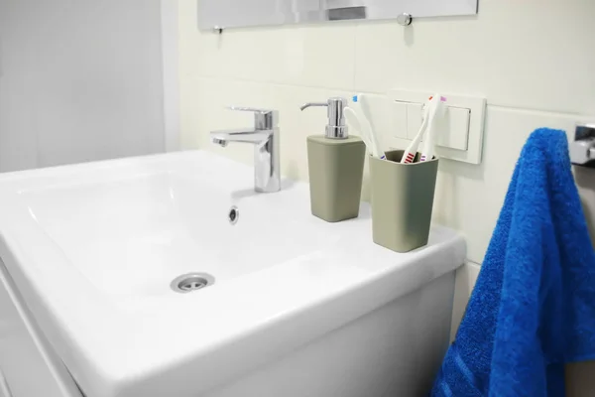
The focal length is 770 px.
The distance between the camera and the soap dispenser pump nozzle located at [333, 117] comes out to 1050 millimeters.
In camera coordinates, the olive green toothbrush holder cup located at [402, 200] has a depth of 924 millimeters.
The picture puts the olive green soap dispenser located at [335, 167] at a depth of 1033 millimeters.
Of the spot at pixel [49, 140] and the toothbrush located at [433, 129], the lower depth value goes to the toothbrush located at [433, 129].
Relative to the camera, the white wall switch plate located at [454, 126] sits at a depth of 976 millimeters.
Relative to the camera, the spot at pixel [425, 12] sits at a depth of 989 millimeters.
